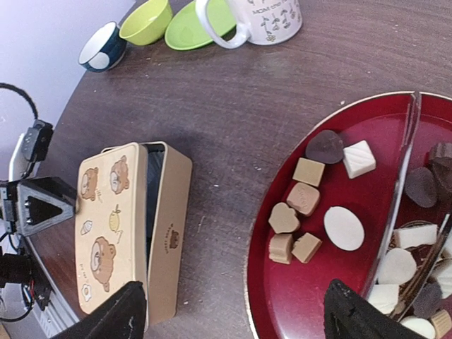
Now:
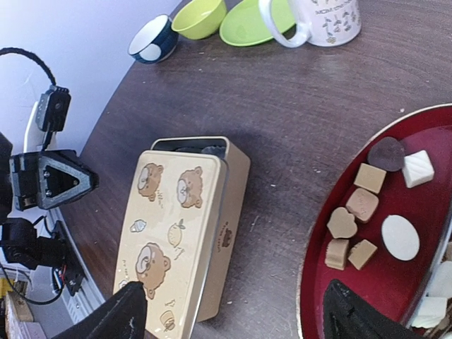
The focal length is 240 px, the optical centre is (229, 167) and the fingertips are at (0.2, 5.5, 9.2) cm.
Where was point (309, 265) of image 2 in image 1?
[254, 261]
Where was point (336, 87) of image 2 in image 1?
[276, 84]
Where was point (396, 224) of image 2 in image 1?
[339, 215]
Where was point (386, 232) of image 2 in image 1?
[329, 223]
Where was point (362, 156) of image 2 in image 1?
[300, 151]
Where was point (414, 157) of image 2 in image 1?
[353, 148]
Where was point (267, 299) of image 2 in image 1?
[220, 296]
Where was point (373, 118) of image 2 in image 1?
[313, 112]
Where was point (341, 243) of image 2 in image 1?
[283, 237]
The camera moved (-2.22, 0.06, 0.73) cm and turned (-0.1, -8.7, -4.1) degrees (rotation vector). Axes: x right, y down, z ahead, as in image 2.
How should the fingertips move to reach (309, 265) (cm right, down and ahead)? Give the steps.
Match in image 1: (254, 261)
Lens distortion: too large to triangulate
Estimated depth ≈ 18.3 cm
Right of the camera ≈ 6.7 cm
Down from the camera ≈ 8.2 cm
Offset = (right, down, depth) - fingertips = (6.7, 8.2, 18.3) - (0.2, 5.5, 9.2) = (6.5, 2.7, 9.1) cm
Between the fingers? no
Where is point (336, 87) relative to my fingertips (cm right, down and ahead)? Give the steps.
Match in image 1: (276, 84)
Lens distortion: too large to triangulate
Estimated depth ≈ 24.5 cm
Right of the camera ≈ 12.2 cm
Down from the camera ≈ -9.2 cm
Offset = (right, down, depth) - fingertips = (12.2, -9.2, 24.5) - (0.2, 5.5, 9.2) = (12.0, -14.7, 15.3) cm
Between the fingers? no
